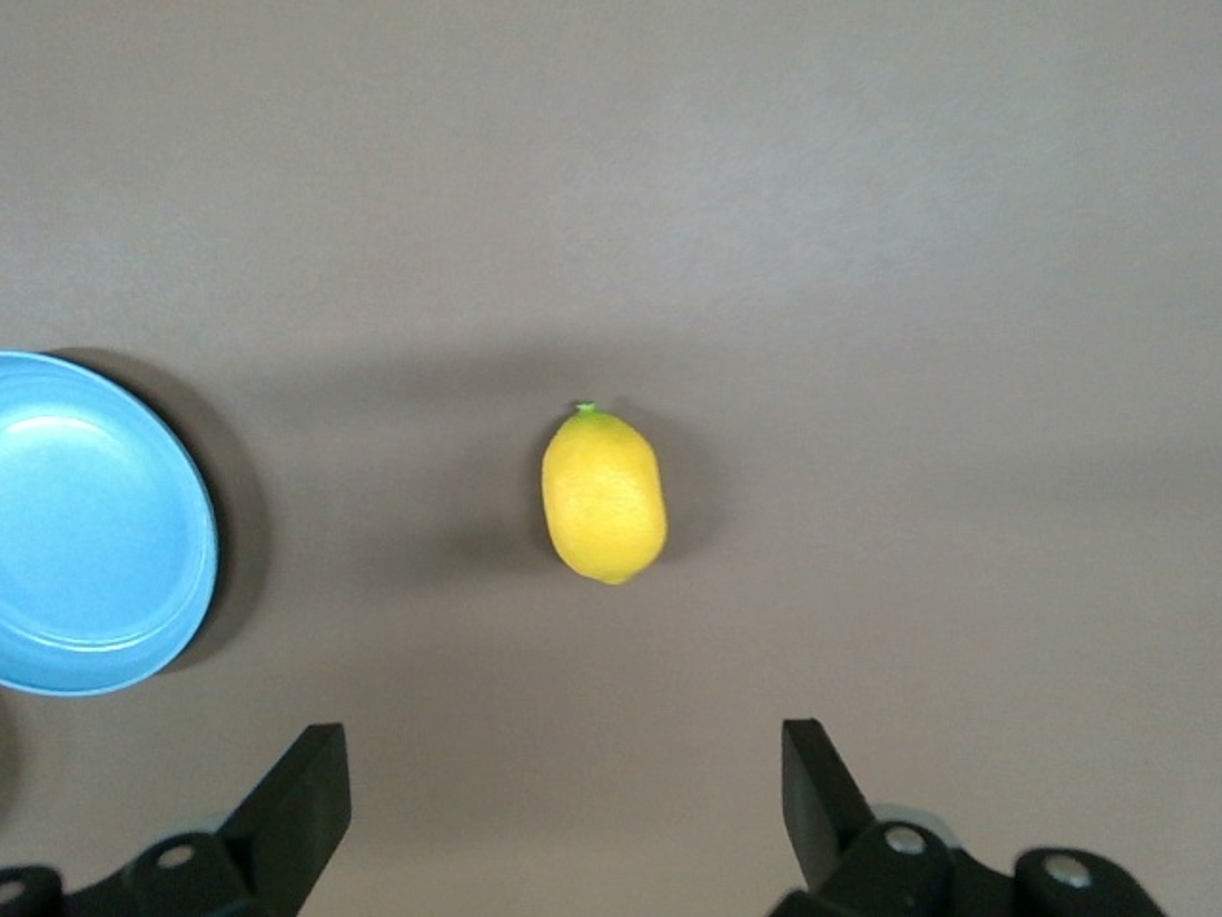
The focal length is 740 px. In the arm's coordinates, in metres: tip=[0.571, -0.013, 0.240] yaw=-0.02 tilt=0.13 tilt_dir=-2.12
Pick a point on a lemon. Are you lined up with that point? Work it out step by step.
Lemon: at (604, 507)
Going straight down, the gripper lands at: (613, 499)
Offset right in the image ≈ -0.005 m
Offset up in the image ≈ -0.003 m
Image right, in the arm's axes = (cos(yaw), sin(yaw)) = (cos(-0.02), sin(-0.02)) = (1.000, -0.020)
Image up, in the arm's axes = (-sin(yaw), cos(yaw)) = (0.020, 1.000)
Move = offset right × image right + offset up × image up = -0.005 × (1.000, -0.020) + (-0.003) × (0.020, 1.000) = (-0.005, -0.003) m
Goal = tip + move = (0.571, -0.013) + (-0.005, -0.003) = (0.566, -0.016) m
Length of the move = √((-0.005)² + (-0.003)²) = 0.006 m
Lined up (within 0.02 m)? 0.006 < 0.02, so yes
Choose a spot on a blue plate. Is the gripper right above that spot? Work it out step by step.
Blue plate: at (107, 524)
Going straight down, the gripper lands at: (613, 499)
Offset right in the image ≈ -0.291 m
Offset up in the image ≈ -0.028 m
Image right, in the arm's axes = (cos(yaw), sin(yaw)) = (cos(-0.02), sin(-0.02)) = (1.000, -0.020)
Image up, in the arm's axes = (-sin(yaw), cos(yaw)) = (0.020, 1.000)
Move = offset right × image right + offset up × image up = -0.291 × (1.000, -0.020) + (-0.028) × (0.020, 1.000) = (-0.292, -0.022) m
Goal = tip + move = (0.571, -0.013) + (-0.292, -0.022) = (0.279, -0.035) m
Length of the move = √((-0.292)² + (-0.022)²) = 0.293 m
Lined up (within 0.02 m)? 0.293 ≥ 0.02, so no
